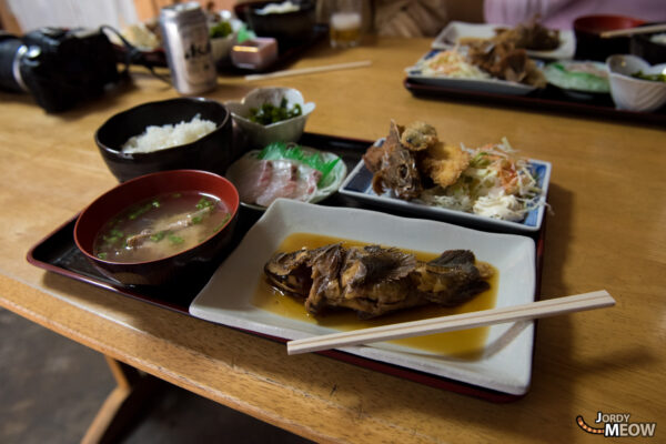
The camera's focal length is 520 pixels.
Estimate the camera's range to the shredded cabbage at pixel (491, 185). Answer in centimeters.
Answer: It's roughly 42.5 cm from the lens.
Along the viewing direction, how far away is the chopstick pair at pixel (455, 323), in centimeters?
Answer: Around 28.9 cm.
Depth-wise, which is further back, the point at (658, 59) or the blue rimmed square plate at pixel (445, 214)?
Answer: The point at (658, 59) sits farther back.
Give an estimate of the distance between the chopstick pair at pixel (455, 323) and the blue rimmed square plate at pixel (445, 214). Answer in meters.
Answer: The distance is about 0.127 m.
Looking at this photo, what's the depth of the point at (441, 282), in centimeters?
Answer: Around 32.4 cm.
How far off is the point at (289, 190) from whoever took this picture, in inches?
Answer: I'd say 17.3 in.
